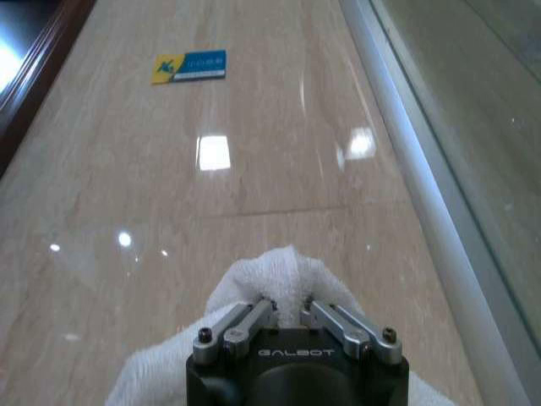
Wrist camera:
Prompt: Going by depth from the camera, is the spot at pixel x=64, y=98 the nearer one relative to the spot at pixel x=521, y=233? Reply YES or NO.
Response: NO

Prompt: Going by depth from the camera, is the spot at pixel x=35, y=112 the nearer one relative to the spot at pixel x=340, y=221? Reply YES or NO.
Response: NO

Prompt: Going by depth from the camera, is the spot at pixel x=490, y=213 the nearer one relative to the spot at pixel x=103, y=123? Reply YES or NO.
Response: YES

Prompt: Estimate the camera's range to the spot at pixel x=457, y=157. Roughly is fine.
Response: 296mm

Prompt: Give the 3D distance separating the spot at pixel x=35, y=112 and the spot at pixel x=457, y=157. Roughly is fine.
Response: 570mm

